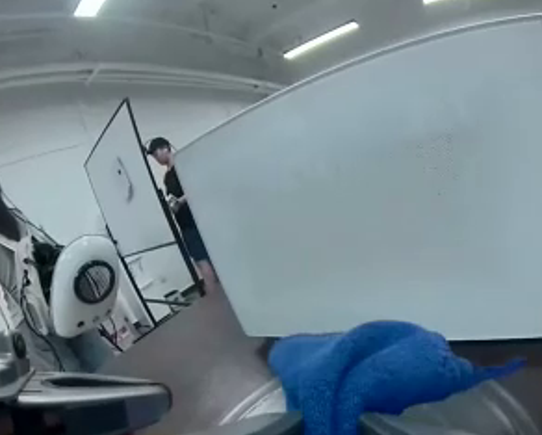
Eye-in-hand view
Operator: The surface at column 270, row 428 or the surface at column 227, row 153, farther from camera?
Robot: The surface at column 227, row 153
Operator: Please tell me the depth of the surface at column 116, row 184 as seen from the camera. (in millimeters)
Robot: 2061 millimeters
Operator: distance from camera to the surface at column 240, row 77 (millimeters)?
Robot: 4709 millimeters
Operator: Is the surface at column 448, row 421 further back in the scene than the surface at column 160, row 222?
Robot: No
Operator: Give me the depth of the surface at column 448, row 233. (in millimeters)
Robot: 180 millimeters
Operator: Measure the surface at column 448, row 421 to the surface at column 227, row 153, straight line. (in millimeters)
Robot: 293 millimeters
